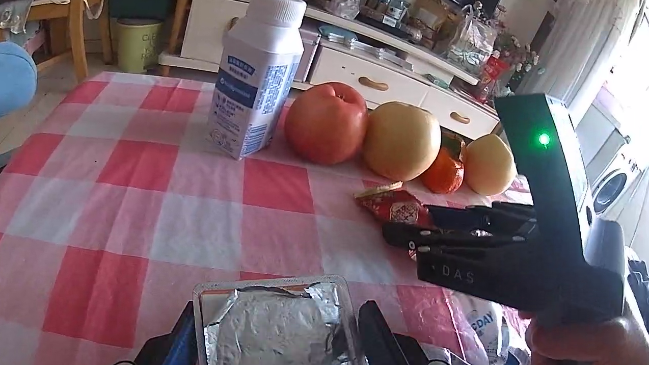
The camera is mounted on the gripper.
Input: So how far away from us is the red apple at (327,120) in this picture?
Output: approximately 24.5 centimeters
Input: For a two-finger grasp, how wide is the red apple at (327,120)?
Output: approximately 6.9 centimeters
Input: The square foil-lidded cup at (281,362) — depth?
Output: approximately 10.1 centimeters
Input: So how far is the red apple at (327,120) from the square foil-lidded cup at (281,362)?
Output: approximately 20.0 centimeters
